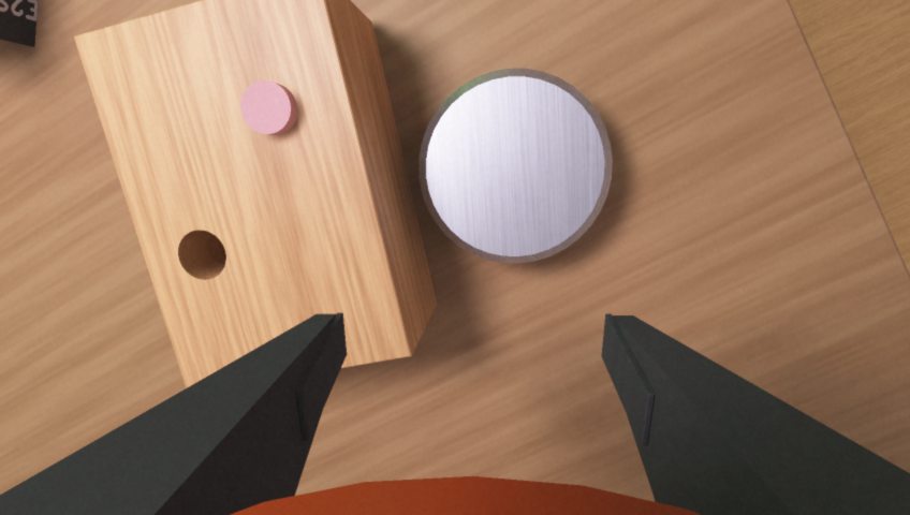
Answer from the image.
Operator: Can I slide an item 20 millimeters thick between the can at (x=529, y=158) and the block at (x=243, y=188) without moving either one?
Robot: no
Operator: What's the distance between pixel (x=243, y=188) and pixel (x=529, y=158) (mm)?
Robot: 117
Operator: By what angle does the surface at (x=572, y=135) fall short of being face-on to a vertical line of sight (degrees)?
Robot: 0
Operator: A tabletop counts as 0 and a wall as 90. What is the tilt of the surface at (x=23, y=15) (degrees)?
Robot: 90
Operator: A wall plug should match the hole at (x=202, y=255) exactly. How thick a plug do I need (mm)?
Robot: 20
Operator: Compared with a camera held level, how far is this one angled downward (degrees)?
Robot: 78
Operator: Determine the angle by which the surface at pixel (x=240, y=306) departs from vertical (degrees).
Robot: 90
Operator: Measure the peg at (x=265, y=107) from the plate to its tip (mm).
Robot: 6
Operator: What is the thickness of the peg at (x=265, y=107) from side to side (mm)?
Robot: 18
